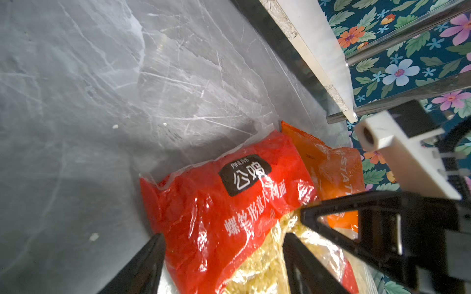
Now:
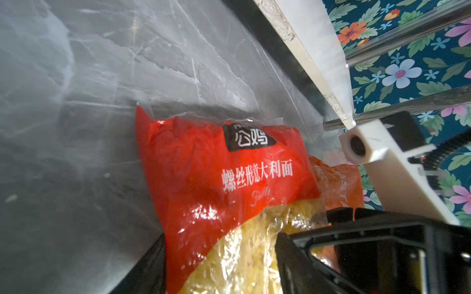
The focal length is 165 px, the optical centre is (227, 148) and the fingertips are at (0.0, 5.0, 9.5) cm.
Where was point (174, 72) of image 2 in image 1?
[204, 59]
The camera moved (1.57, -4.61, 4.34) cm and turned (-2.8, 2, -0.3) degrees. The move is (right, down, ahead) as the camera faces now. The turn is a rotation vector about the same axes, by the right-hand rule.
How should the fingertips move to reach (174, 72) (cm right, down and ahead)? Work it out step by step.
Match in image 1: (204, 59)
Lens distortion: small
With the camera's turn undone = (204, 59) rotated by (2.8, -2, 0.3) degrees = (198, 48)
Parallax in x = 198 − 174 = 24 px
Pixels from centre = 198 − 227 = -29 px
Depth = (focal length × move right − pixels from centre × move ahead) ÷ parallax = (165 × 1.57 − (-29) × 4.34) ÷ 24 = (259.05 − (-125.86)) ÷ 24 = 384.91 ÷ 24 = 16.0 cm
Right of the camera ≈ -5.2 cm
Down from the camera ≈ -6.9 cm
From the fingertips = (right, down, depth) − fingertips = (-5.2, -6.9, 16.0) − (0.0, 5.0, 9.5) = (-5.2, -11.9, 6.5) cm
Between the fingers? no
